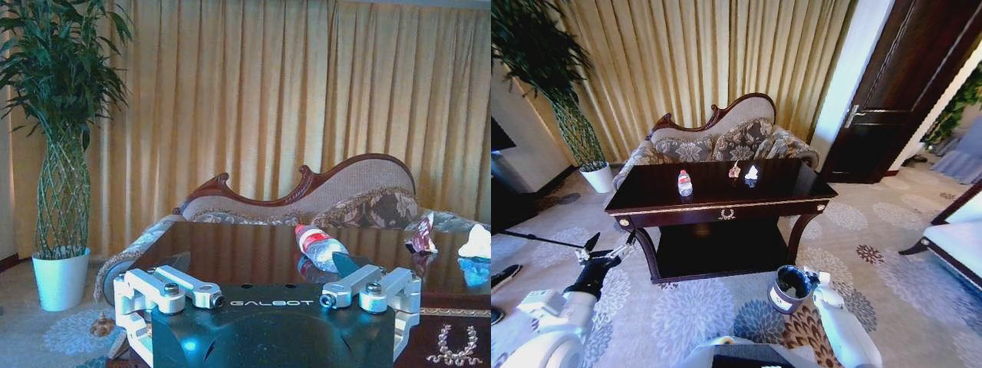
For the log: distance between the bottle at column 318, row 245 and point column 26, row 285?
approximately 2.5 m
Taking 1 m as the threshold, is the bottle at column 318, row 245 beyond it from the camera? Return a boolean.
false
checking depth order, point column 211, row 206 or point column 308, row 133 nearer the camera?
point column 211, row 206
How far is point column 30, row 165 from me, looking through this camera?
approximately 2.5 m
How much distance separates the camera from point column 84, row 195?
approximately 2.0 m
